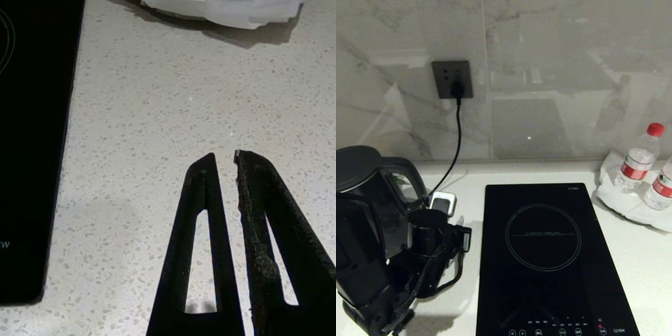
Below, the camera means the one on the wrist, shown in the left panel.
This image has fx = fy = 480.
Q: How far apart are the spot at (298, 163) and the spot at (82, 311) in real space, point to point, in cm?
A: 18.5
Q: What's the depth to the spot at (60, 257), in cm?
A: 31.9
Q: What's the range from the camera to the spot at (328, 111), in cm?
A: 37.9
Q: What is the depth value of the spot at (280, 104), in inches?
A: 15.3
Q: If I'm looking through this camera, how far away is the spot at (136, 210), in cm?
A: 33.7
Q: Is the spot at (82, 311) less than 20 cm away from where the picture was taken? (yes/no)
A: no
